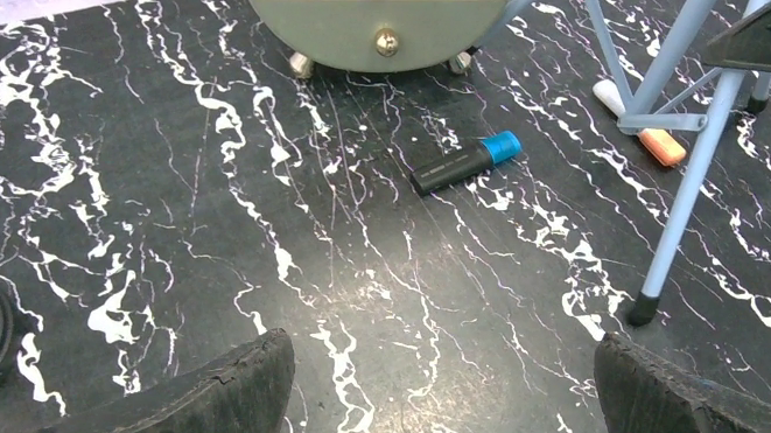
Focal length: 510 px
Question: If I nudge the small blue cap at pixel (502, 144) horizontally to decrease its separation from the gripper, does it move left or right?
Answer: left

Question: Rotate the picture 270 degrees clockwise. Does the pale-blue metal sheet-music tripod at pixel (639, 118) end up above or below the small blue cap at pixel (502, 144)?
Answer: above

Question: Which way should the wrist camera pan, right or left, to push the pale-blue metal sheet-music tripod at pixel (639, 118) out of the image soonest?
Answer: left

